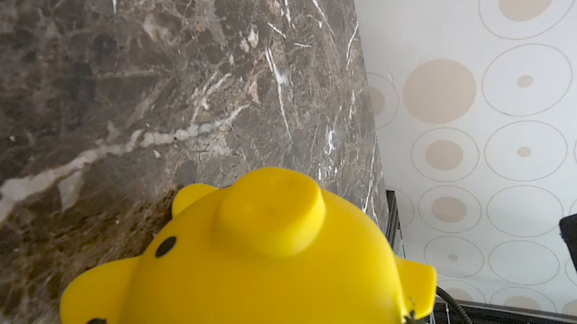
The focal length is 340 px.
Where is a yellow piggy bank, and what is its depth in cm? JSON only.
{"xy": [256, 310], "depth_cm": 8.0}
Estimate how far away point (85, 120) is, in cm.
12.5
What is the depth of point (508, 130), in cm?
53.6
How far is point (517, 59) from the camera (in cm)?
48.7
